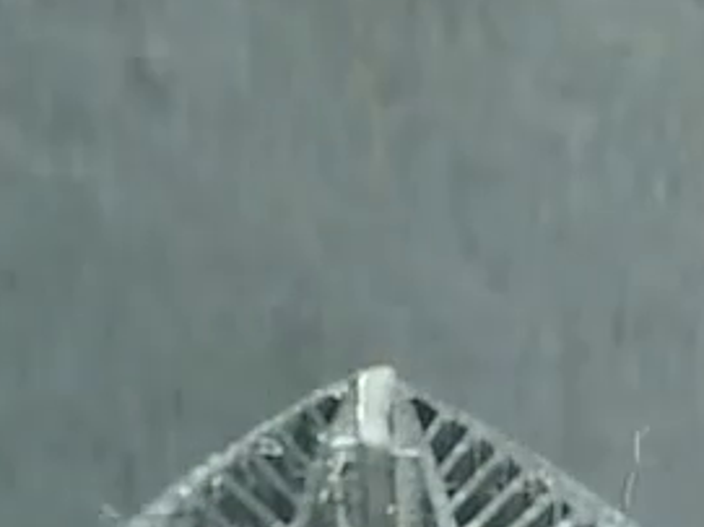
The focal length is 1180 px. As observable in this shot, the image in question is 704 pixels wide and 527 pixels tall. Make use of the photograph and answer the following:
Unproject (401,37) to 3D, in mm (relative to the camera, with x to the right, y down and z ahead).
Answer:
(6, -28, 146)

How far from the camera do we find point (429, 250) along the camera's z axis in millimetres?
145

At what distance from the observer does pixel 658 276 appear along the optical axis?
142 millimetres

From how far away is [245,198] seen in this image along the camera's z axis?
5.80 inches

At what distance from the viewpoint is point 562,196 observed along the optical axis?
5.65 inches

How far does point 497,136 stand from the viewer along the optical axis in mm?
144

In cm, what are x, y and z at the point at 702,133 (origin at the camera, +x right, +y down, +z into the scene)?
(4.3, -1.6, 14.2)

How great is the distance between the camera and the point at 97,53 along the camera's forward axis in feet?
0.488

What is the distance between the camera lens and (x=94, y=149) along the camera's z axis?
0.149 metres

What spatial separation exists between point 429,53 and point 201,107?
0.094 feet

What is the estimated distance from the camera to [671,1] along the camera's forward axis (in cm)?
14.2

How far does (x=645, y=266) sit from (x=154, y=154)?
0.203 feet

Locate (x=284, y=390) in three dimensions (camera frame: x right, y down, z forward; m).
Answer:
(-0.008, 0.016, 0.146)

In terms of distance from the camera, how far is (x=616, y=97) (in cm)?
14.3
